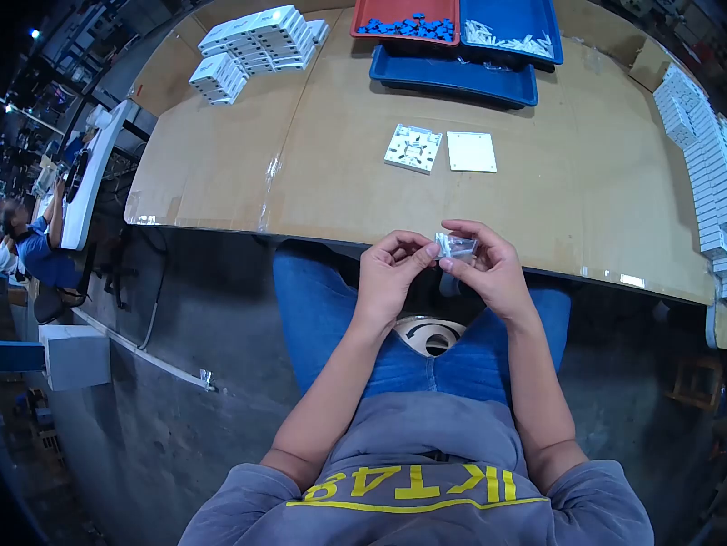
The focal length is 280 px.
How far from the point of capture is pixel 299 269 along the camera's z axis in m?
0.58

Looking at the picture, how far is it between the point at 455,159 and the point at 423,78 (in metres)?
0.24

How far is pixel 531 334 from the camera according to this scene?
11.98 inches

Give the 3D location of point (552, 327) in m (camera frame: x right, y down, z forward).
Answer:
(0.348, 0.099, 0.426)

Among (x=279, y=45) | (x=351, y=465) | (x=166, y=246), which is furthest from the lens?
(x=166, y=246)

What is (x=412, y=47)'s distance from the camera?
0.48m

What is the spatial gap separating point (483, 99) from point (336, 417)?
641 millimetres

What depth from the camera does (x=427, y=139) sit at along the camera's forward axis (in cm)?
47.0

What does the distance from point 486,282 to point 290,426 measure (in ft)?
1.08

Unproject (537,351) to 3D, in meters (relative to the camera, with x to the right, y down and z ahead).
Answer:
(0.226, 0.103, 0.305)

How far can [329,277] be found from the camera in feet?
1.93

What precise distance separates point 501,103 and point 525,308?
440 mm

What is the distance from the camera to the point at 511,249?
0.31 meters

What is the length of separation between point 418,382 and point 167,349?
1.65m

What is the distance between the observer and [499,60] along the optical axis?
1.460 feet

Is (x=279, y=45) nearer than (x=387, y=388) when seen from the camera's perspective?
No

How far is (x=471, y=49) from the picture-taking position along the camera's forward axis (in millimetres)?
454

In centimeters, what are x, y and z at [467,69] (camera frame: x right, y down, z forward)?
(22.2, -46.3, 47.6)

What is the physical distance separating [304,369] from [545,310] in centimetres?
47.2

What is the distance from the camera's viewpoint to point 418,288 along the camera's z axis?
1.05m

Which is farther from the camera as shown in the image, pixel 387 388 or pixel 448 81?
pixel 448 81

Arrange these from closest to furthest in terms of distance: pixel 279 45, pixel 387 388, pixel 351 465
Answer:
pixel 351 465, pixel 387 388, pixel 279 45

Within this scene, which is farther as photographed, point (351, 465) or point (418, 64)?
point (418, 64)
